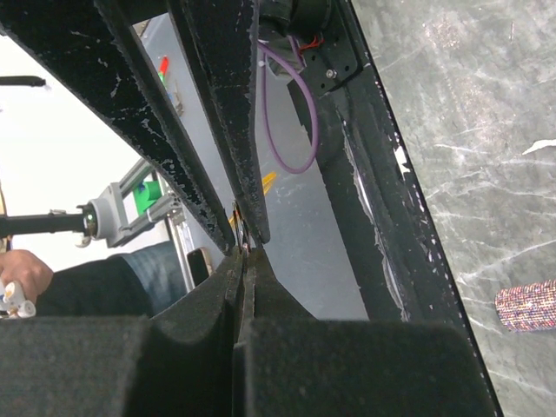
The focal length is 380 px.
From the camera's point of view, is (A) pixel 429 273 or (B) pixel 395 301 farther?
(B) pixel 395 301

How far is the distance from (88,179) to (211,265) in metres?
1.868

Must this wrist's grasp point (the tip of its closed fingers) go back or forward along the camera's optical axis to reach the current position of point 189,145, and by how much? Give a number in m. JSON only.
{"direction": "back", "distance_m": 0.062}

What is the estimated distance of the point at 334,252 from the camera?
0.510 meters

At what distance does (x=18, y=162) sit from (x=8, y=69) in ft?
2.091

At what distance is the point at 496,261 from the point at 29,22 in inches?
16.08

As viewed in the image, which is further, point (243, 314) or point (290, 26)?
point (290, 26)

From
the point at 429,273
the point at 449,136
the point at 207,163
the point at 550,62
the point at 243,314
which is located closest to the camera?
the point at 243,314

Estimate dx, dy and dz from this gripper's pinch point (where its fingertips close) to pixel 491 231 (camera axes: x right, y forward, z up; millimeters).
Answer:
(218, 222, -4)

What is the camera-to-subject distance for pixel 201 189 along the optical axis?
95 millimetres

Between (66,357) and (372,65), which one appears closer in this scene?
(66,357)

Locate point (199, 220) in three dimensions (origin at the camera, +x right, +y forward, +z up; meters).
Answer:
(-0.022, 0.104, -0.003)

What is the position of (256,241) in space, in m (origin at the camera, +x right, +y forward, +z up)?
(-0.007, 0.115, -0.010)

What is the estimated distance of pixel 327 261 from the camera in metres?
0.521

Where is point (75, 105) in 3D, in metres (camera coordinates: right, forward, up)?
(-1.309, 2.359, 0.663)

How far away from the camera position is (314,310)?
550 millimetres

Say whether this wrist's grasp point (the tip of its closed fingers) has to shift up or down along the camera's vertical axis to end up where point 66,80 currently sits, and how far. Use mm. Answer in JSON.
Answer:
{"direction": "up", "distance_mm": 42}

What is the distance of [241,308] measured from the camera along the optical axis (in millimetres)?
87

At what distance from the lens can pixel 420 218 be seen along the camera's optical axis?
0.420 metres

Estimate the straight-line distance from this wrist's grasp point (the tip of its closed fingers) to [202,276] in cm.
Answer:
63.0

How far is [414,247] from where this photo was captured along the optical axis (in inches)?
16.86

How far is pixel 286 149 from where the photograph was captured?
1.813 feet

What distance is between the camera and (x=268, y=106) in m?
0.569

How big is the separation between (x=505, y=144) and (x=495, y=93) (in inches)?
1.90

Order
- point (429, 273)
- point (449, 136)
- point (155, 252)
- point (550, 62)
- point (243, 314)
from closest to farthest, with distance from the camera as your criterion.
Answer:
point (243, 314), point (550, 62), point (449, 136), point (429, 273), point (155, 252)

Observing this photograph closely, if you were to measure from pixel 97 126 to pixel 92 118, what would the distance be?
61 millimetres

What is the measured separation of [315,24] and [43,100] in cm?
239.3
